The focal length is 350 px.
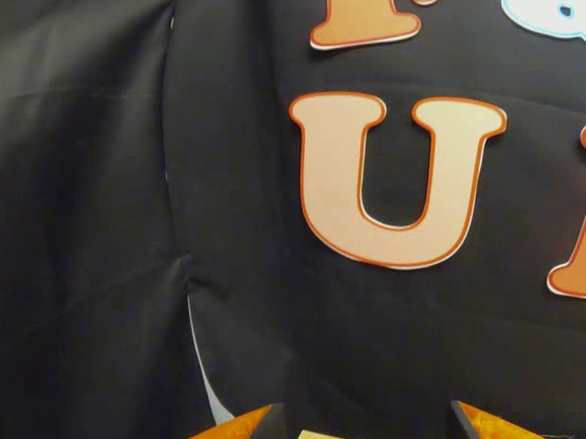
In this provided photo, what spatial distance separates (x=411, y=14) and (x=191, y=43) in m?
0.439

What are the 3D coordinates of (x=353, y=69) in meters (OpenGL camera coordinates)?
(0.083, 0.278, -0.501)

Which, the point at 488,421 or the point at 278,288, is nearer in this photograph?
the point at 488,421

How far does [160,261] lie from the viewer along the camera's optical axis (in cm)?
66.5

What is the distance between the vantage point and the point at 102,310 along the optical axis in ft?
1.690

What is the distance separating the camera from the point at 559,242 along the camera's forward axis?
37.8 cm

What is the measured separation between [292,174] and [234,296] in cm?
32.1

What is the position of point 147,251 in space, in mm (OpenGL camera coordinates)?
(-290, -60, -630)

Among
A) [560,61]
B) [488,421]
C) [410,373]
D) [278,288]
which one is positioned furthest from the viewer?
[278,288]

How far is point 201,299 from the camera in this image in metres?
0.745

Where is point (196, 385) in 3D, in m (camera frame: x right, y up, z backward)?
(-0.257, -0.438, -0.720)

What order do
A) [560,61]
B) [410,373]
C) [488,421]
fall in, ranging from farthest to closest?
[410,373], [560,61], [488,421]

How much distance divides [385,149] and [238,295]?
1.483ft

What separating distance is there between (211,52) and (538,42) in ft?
1.929

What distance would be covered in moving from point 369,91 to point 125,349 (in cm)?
65.9

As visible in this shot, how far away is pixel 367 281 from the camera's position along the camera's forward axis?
0.541 metres

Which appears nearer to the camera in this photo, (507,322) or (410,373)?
(507,322)

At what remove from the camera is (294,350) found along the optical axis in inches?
26.72

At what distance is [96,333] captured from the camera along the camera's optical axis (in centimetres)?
49.5

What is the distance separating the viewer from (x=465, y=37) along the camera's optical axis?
0.404 meters

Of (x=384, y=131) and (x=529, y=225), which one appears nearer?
(x=529, y=225)

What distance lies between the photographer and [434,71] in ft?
1.437

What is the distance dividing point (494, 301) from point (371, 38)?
51.7cm
